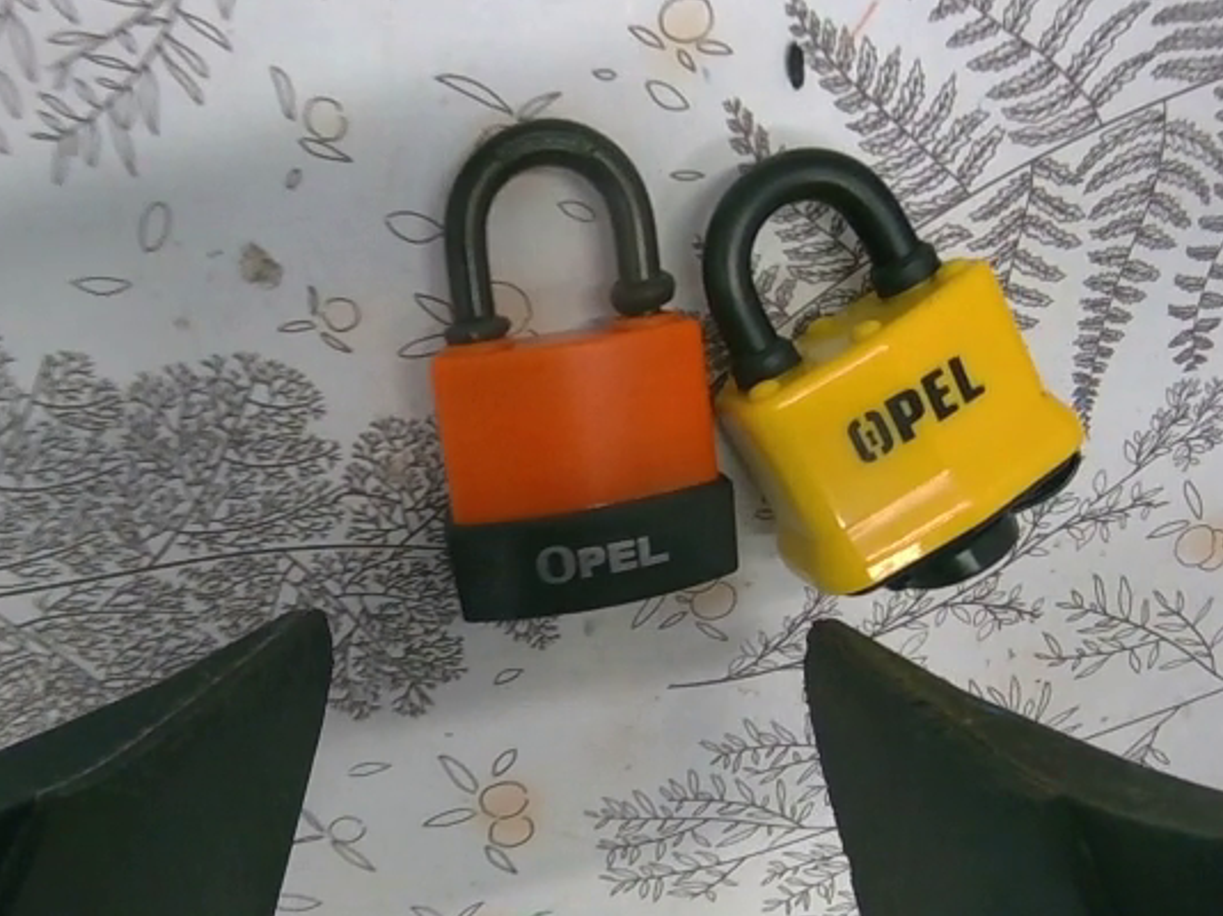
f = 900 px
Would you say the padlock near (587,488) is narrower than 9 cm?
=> yep
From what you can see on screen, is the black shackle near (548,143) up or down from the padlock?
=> up
